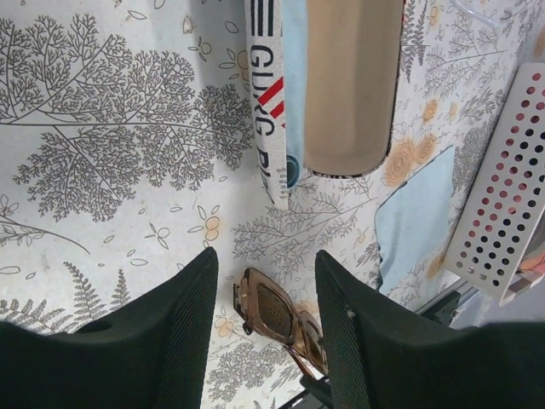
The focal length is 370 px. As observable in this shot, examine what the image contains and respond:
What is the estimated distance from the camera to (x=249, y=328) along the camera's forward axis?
26.7 cm

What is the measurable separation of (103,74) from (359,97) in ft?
0.461

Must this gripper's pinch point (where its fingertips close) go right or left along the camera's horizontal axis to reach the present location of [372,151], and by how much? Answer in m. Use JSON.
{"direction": "right", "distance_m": 0.064}

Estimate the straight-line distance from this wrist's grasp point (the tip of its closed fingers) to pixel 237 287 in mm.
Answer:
118

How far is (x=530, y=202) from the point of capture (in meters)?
0.413

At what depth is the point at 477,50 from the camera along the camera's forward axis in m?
0.352

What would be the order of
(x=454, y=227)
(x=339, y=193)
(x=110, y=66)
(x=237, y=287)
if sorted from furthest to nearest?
(x=454, y=227) > (x=339, y=193) > (x=237, y=287) > (x=110, y=66)

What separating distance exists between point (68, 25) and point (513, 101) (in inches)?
18.17

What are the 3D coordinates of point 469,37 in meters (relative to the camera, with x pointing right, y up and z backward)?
(0.181, 0.153, -0.334)

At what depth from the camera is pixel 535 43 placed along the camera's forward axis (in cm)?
43.0

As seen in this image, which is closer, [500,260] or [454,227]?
[500,260]

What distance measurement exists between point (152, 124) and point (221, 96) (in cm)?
4.1

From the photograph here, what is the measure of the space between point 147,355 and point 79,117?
0.431 feet

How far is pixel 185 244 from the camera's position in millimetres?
218

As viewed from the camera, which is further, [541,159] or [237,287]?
[541,159]

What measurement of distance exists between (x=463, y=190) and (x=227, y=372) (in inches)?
13.96

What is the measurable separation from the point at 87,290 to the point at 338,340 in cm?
14.8

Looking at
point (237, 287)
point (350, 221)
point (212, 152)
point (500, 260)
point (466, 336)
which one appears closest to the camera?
point (466, 336)

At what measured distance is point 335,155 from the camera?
0.236 m

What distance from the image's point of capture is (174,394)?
0.255ft

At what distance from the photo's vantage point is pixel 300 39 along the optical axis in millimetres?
186

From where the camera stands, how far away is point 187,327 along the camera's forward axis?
0.291 ft

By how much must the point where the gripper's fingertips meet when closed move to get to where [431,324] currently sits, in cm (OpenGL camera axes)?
(3.5, -0.5, 7.3)

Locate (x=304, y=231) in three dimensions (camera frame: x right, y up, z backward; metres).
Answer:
(0.025, -0.021, -0.285)

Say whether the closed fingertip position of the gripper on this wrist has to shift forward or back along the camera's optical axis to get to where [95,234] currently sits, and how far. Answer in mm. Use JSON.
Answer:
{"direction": "forward", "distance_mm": 32}

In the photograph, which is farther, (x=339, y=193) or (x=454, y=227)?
(x=454, y=227)

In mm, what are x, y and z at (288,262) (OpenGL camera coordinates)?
(12, -46, -286)
